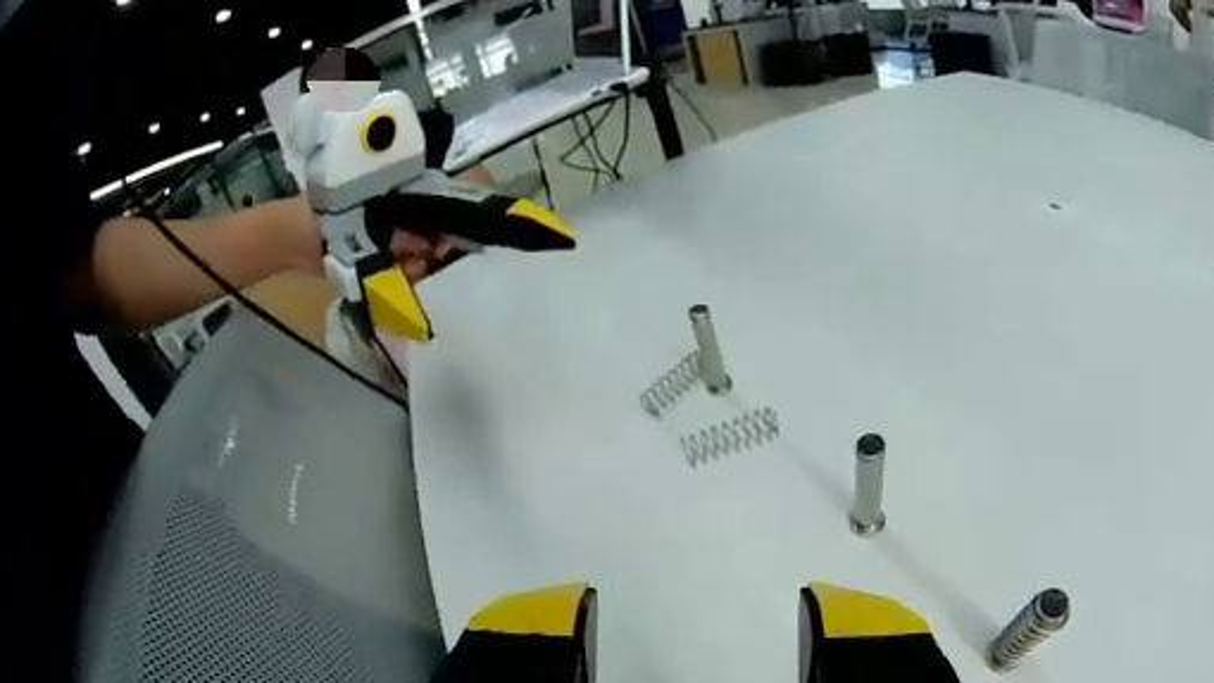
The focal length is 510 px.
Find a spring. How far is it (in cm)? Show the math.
Pixel: (703, 446)
Edges: (684, 452), (776, 420)
Size in the image = √((776 - 684)² + (452 - 420)²) = 97 px
Actual size ≈ 5.4 cm
Depth = focal length · actual size / size in the image = 510 · 5.4 / 97 = 28.4 cm
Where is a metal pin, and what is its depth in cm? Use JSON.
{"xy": [867, 522], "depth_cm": 20.5}
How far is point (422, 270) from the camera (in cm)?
33.3
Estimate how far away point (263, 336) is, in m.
0.279
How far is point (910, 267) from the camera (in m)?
0.352
